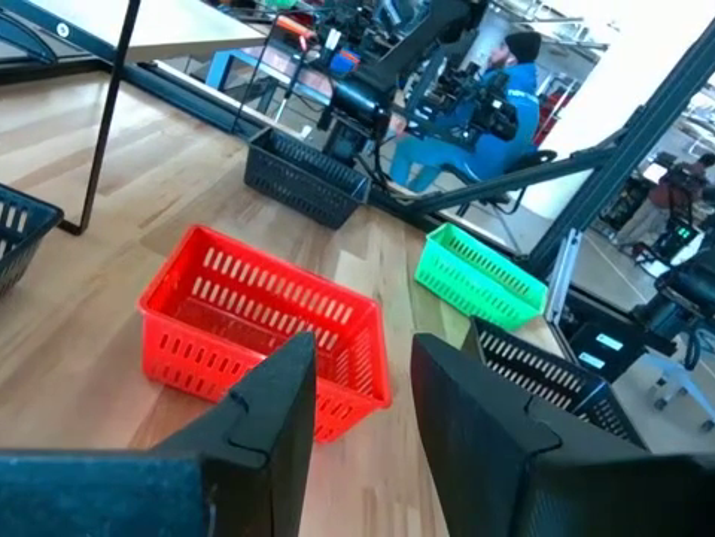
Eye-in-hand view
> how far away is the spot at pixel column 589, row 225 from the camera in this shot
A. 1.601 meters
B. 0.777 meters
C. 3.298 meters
B
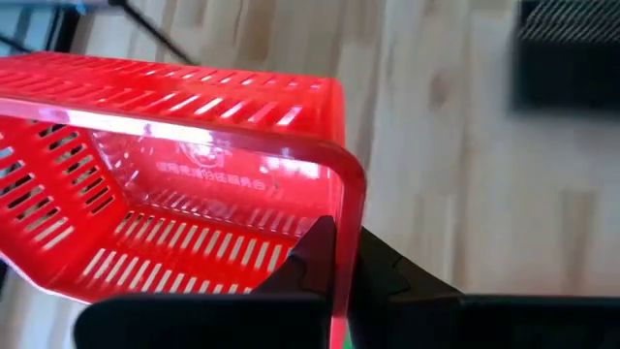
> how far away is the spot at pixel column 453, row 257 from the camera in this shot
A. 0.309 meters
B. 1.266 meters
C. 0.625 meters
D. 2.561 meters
A
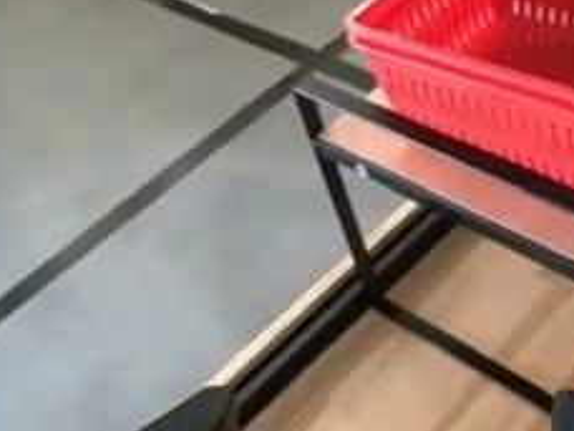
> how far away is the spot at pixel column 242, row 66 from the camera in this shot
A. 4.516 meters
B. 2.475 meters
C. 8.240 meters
B
